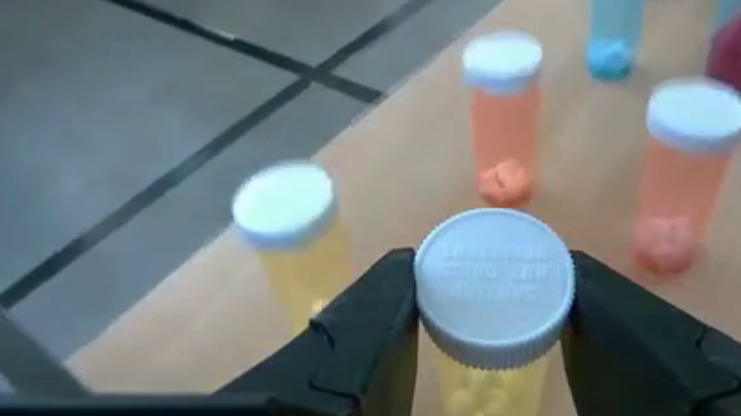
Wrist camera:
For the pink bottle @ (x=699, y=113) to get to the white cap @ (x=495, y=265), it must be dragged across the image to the left.
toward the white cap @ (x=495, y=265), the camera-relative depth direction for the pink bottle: closer
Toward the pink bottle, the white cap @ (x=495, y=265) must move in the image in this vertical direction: up.
